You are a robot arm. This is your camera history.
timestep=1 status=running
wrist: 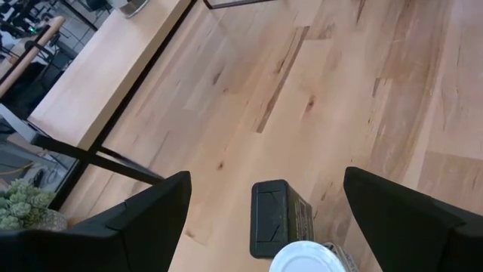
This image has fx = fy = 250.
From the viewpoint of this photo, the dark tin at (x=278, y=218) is 0.180 m away.
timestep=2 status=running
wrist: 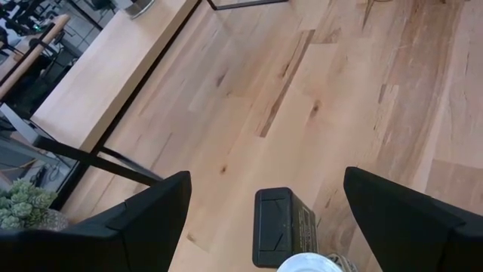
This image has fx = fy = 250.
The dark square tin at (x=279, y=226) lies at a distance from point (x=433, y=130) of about 0.184 m.
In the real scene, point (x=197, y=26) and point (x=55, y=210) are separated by 0.469 m, point to point.
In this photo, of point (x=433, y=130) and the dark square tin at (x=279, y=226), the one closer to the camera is the dark square tin at (x=279, y=226).
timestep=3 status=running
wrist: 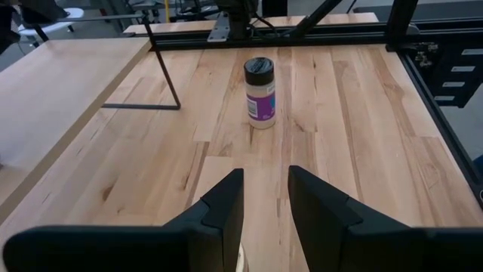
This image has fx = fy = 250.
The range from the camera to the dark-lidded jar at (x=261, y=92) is 0.369 m.
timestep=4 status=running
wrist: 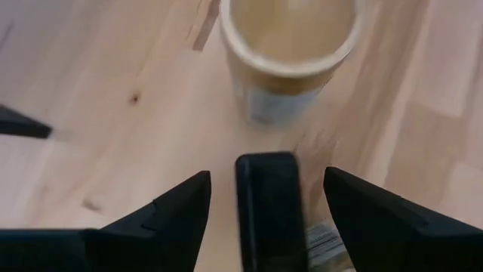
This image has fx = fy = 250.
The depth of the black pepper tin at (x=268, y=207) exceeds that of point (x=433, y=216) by 0.050 m.
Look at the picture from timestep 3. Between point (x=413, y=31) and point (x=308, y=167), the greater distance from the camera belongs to point (x=413, y=31).
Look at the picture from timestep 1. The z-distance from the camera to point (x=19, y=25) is 2.439 m.
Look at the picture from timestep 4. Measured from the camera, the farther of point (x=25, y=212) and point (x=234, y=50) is point (x=25, y=212).
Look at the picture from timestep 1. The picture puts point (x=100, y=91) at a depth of 0.280 m.
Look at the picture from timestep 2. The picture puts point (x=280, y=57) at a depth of 0.387 m.
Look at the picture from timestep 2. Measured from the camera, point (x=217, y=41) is 0.497 m away.
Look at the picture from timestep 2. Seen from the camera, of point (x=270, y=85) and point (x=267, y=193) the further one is point (x=270, y=85).
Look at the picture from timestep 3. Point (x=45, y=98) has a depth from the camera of 0.291 m.
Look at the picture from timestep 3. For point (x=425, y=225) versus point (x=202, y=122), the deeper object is point (x=202, y=122).
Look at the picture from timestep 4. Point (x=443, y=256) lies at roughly 0.051 m from the camera.
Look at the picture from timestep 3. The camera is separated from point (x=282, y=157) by 0.379 m.
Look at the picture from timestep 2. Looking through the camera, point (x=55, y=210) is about 0.422 m away.
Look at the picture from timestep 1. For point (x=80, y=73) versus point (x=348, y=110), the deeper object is point (x=80, y=73).
